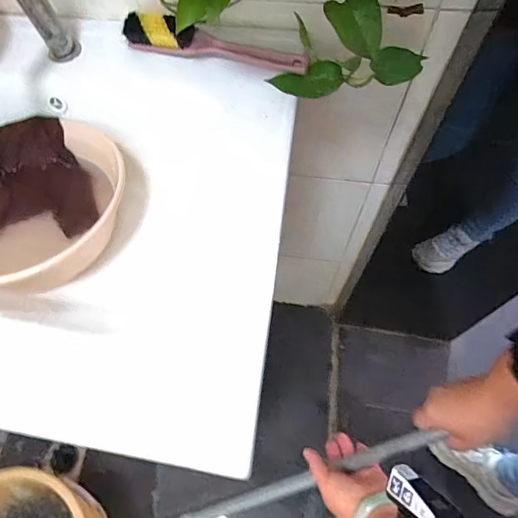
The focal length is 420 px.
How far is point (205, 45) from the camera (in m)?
0.467
